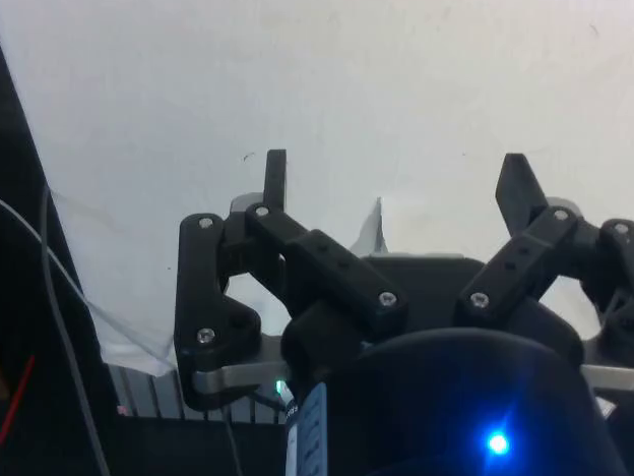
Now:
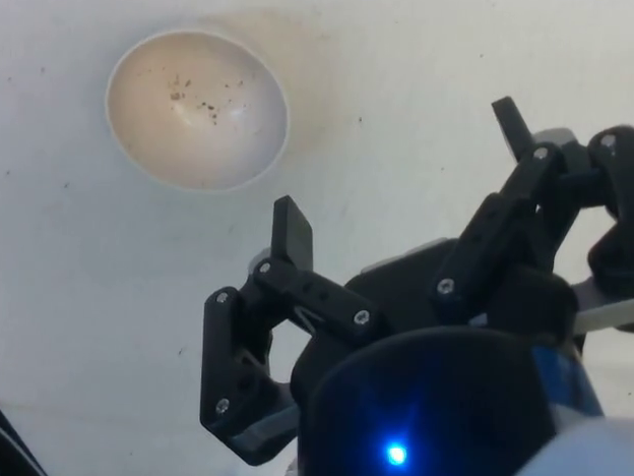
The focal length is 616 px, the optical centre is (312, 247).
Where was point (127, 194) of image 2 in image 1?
out of view
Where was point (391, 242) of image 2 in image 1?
[484, 57]
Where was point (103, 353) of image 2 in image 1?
[171, 145]
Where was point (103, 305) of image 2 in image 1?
[185, 88]
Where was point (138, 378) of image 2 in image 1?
[198, 181]
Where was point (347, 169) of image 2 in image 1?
out of view
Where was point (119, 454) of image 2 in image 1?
[157, 267]
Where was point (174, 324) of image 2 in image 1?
[248, 123]
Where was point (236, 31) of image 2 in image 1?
out of view
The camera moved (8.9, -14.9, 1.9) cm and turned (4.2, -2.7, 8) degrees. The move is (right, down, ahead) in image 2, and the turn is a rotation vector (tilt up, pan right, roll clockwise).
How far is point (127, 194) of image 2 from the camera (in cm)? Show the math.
Same point in image 1: out of view, so can't triangulate
Estimated depth ≈ 51.2 cm
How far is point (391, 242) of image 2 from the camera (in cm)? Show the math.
Same point in image 1: (484, 57)
Lens distortion: small
Corrected for the turn = (484, 57) rotated by (-4.2, 2.7, -8) degrees = (487, 79)
Parallax in y = 79 - 242 = -163 px
Pixels from centre = 79 - 247 = -168 px
Depth = (focal length * move down - pixels from centre * move ahead) / parallax = (616 * (-14.9) - (-168) * 1.9) / (-163) = (-9178.4 - (-319.2)) / (-163) = -8859.2 / (-163) = 54.4 cm
